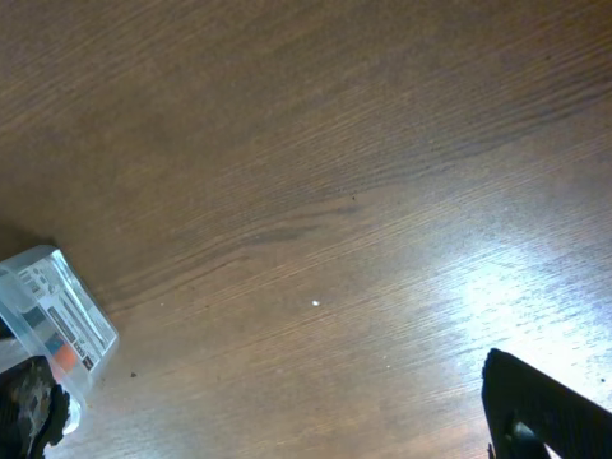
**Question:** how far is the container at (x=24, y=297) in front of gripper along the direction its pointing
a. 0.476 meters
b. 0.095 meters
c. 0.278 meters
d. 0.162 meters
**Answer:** d.

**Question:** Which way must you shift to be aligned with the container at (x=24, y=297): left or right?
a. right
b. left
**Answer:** b.

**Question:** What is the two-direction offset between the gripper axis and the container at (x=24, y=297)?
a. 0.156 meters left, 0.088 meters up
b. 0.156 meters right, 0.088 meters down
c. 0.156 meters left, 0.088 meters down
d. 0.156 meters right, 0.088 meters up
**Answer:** c.

